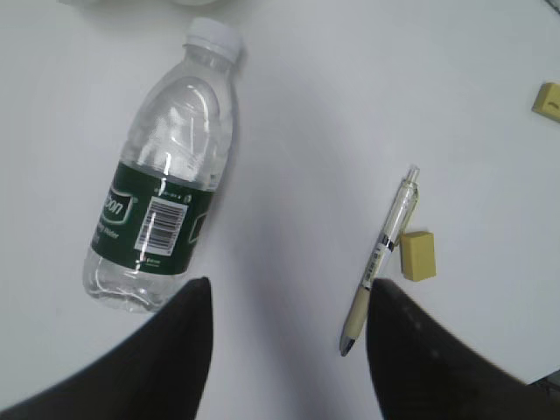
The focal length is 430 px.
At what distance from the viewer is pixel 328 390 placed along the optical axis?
32.6 centimetres

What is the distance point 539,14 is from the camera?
309mm

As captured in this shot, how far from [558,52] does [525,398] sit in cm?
32.6

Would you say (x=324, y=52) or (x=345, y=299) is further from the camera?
(x=345, y=299)

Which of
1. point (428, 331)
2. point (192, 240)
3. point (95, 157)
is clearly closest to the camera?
point (428, 331)

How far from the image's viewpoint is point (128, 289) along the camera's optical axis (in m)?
0.250

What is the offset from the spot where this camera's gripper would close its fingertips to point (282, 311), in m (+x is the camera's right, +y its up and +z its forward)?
(-0.001, -0.050, 0.193)

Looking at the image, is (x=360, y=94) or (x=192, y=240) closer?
(x=192, y=240)

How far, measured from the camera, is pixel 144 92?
28.1 centimetres

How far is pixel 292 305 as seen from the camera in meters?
0.313

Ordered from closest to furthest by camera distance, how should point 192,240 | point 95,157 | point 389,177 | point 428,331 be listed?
point 428,331
point 192,240
point 95,157
point 389,177

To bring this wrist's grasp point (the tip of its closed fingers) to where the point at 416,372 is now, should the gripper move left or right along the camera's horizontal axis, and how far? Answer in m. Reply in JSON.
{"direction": "right", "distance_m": 0.023}

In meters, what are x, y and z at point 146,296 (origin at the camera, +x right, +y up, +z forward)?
(-0.079, -0.060, 0.257)

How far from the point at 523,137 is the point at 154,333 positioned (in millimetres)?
317

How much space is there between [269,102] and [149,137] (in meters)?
0.091

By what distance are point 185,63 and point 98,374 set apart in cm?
20.2

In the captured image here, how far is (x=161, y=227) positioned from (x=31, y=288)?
0.119 metres

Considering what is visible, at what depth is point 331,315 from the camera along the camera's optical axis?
318 mm

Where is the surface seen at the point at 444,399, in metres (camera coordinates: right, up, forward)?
(0.026, -0.032, 0.068)

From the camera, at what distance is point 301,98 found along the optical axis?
0.295 metres

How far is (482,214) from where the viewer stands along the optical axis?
0.323 meters

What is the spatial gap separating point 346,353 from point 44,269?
218 millimetres

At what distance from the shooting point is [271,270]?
12.12 inches

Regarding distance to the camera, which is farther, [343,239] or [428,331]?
[343,239]

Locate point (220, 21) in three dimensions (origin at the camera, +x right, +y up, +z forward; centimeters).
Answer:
(-3.8, 11.3, 28.2)

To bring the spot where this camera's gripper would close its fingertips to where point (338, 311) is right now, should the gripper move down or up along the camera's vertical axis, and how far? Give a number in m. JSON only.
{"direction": "down", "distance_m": 0.051}

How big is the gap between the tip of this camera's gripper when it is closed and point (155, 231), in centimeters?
13.9
